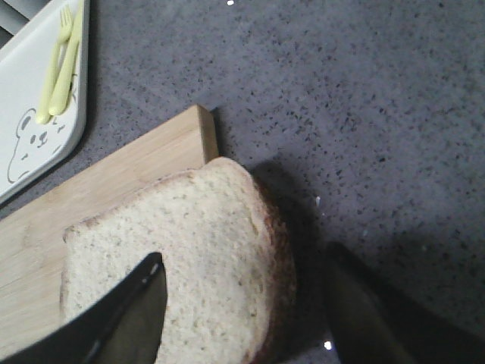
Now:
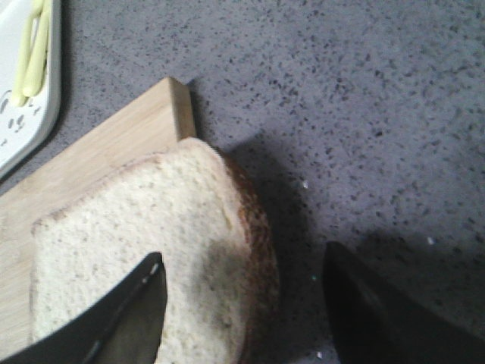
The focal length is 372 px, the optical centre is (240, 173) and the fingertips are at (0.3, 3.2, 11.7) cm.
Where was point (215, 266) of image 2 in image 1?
[243, 264]
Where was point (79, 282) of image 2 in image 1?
[111, 281]
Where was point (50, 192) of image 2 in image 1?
[77, 203]
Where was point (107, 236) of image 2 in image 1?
[141, 241]
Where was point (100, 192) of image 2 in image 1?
[134, 202]
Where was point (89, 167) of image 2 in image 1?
[118, 181]
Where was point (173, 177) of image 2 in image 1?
[205, 189]
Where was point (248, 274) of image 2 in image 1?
[273, 271]
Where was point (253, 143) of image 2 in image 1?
[271, 164]
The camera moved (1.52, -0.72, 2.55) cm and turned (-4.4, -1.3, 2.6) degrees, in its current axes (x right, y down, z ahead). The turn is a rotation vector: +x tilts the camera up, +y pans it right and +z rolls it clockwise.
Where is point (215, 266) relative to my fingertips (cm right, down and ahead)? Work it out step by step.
Same point in image 1: (243, 264)
Lens distortion: small
With the camera's turn undone = (243, 264) rotated by (4.4, 1.3, -2.6) degrees = (255, 234)
Parallax in x = 255 - 215 = 40 px
Pixels from centre = 255 - 240 = 15 px
Depth = (focal length * move right - pixels from centre * move ahead) / parallax = (372 * 1.52 - 15 * 2.55) / 40 = (565.44 - 38.25) / 40 = 527.19 / 40 = 13.2 cm
Right of the camera = (x - centre x) * depth / focal length = (215 - 240) * 13.2 / 372 = -0.9 cm
Down from the camera = (y - centre y) * depth / focal length = (266 - 173) * 13.2 / 372 = 3.3 cm
Offset = (right, down, depth) - fingertips = (-0.9, 3.3, 13.2) - (0.3, 3.2, 11.7) = (-1.2, 0.1, 1.5) cm
Is that point where the fingertips would close? maybe
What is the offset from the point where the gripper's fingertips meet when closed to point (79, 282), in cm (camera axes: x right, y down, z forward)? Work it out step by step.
Same point in image 1: (111, 281)
Lens distortion: small
With the camera's turn undone = (111, 281) rotated by (4.4, 1.3, -2.6) degrees = (127, 255)
Parallax in x = 127 - 79 = 48 px
Pixels from centre = 127 - 240 = -113 px
Depth = (focal length * move right - pixels from centre * move ahead) / parallax = (372 * 1.52 - (-113) * 2.55) / 48 = (565.44 - (-288.15)) / 48 = 853.59 / 48 = 17.8 cm
Right of the camera = (x - centre x) * depth / focal length = (79 - 240) * 17.8 / 372 = -7.7 cm
Down from the camera = (y - centre y) * depth / focal length = (282 - 173) * 17.8 / 372 = 5.2 cm
Offset = (right, down, depth) - fingertips = (-7.7, 5.2, 17.8) - (0.3, 3.2, 11.7) = (-8.0, 2.0, 6.1) cm
Is that point where the fingertips would close? no
